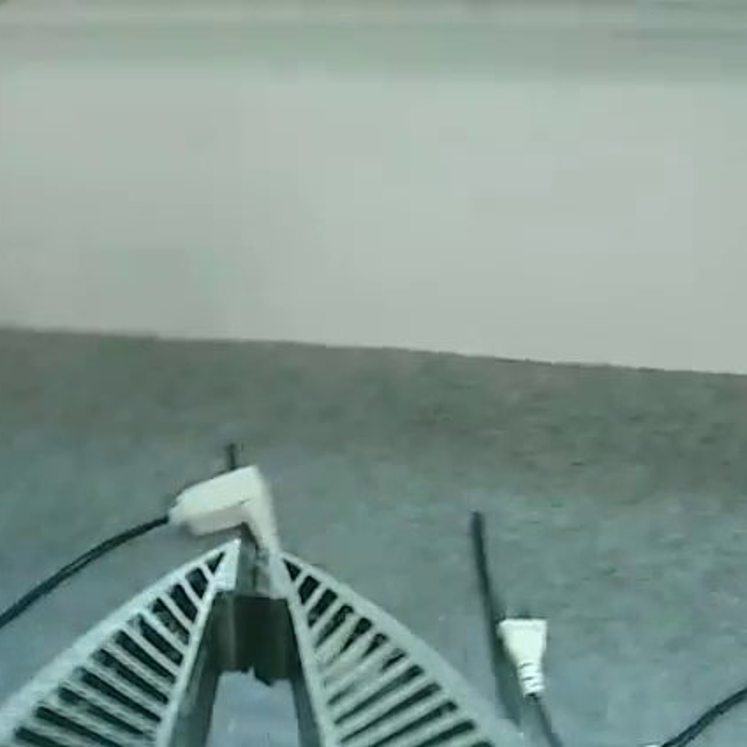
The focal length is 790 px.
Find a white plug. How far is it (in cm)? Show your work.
Pixel: (522, 635)
Edge pixels: (522, 619), (522, 693)
Span in the image = 693 - 619 = 74 px
Real span ≈ 3.7 cm
Distance = focal length × real span / span in the image = 790 × 3.7 / 74 = 39.5 cm
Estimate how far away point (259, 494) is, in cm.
46.3
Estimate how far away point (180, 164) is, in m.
0.496
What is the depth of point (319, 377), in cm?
56.2
